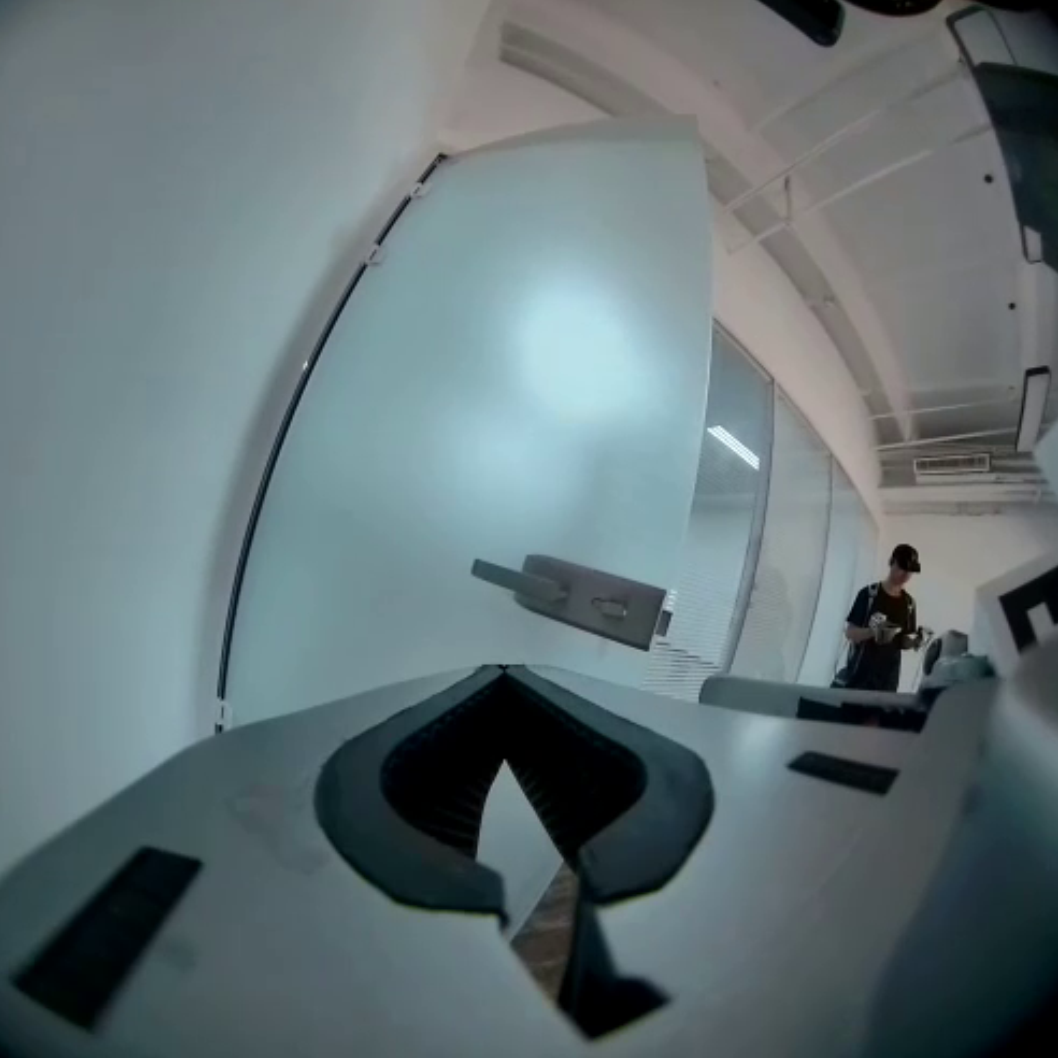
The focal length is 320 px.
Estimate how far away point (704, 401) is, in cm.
36.2
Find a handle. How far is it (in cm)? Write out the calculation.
Position in the image: (573, 592)
Edge pixels: (474, 567), (658, 621)
Span in the image = √((658 - 474)² + (621 - 567)²) = 192 px
Real span ≈ 22.8 cm
Distance = focal length · real span / span in the image = 320 · 22.8 / 192 = 38.0 cm
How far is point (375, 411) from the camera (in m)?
0.602
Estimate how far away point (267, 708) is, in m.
0.584
